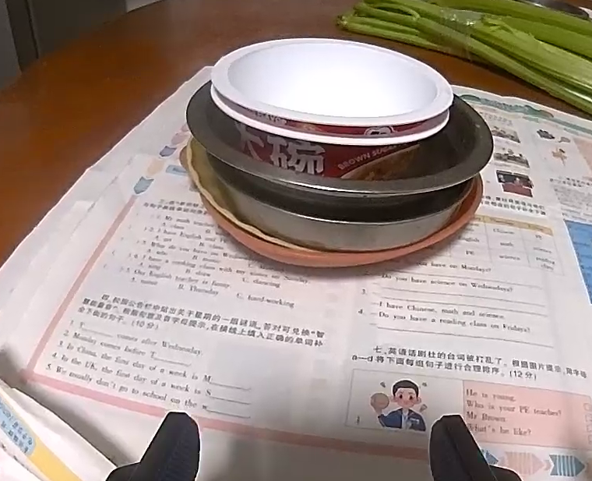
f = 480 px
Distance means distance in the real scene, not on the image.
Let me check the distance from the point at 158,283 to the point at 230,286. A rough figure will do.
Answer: 0.04 metres
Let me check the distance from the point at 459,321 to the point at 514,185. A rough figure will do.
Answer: 0.14 metres
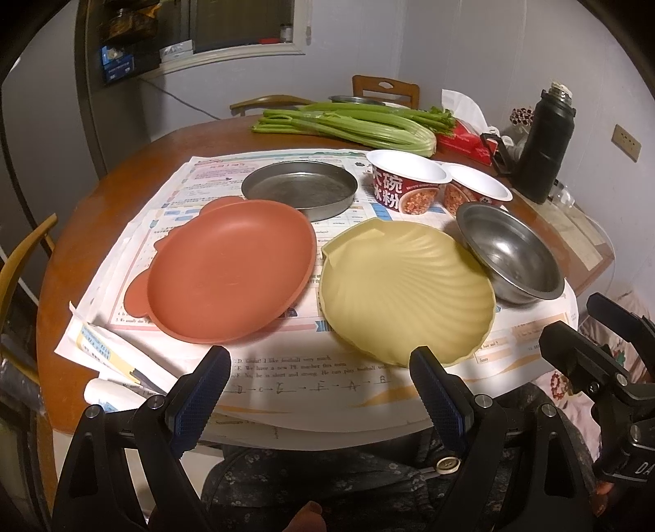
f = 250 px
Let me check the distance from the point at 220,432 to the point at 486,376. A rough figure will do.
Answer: 0.19 metres
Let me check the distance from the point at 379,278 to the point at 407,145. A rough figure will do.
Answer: 0.36 metres
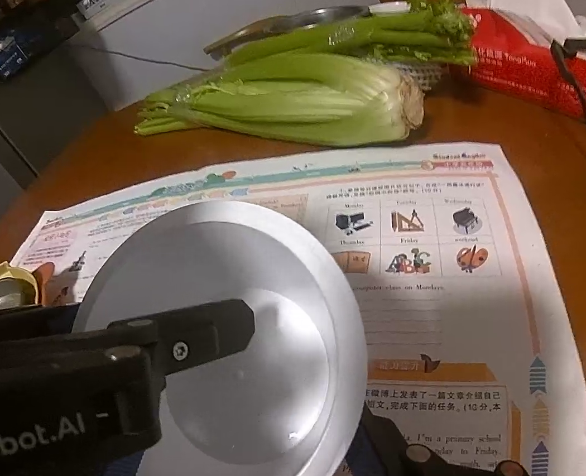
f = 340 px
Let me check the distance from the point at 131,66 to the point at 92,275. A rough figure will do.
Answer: 1.30 metres
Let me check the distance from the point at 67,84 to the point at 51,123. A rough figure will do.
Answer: 0.23 metres
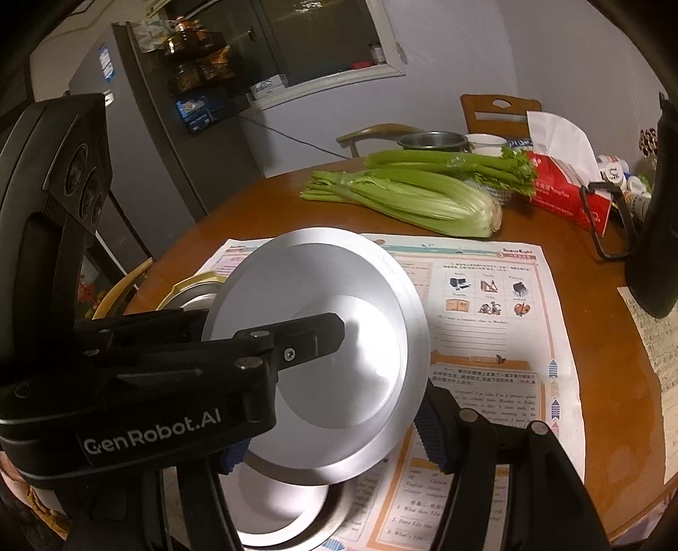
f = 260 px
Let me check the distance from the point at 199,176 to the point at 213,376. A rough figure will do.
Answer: 1.18 metres
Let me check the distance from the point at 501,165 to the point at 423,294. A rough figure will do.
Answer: 0.22 metres
